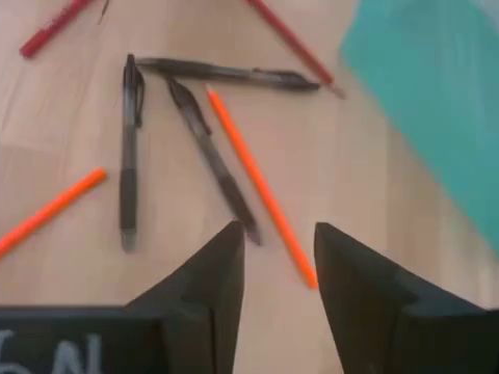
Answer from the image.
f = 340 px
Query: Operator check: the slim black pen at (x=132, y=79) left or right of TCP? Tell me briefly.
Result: left
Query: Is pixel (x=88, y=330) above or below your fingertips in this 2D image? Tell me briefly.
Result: Pixel (x=88, y=330) appears below the fingertips in the 2D image.
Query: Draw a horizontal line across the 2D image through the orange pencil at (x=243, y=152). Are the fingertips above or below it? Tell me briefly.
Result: The fingertips appear below the orange pencil at (x=243, y=152) in the 2D image.
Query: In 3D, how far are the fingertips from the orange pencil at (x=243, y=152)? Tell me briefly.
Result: Around 14.7 centimetres to the orange pencil at (x=243, y=152).
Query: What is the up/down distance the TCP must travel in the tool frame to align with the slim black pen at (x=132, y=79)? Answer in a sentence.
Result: Move 4.2 centimetres up.
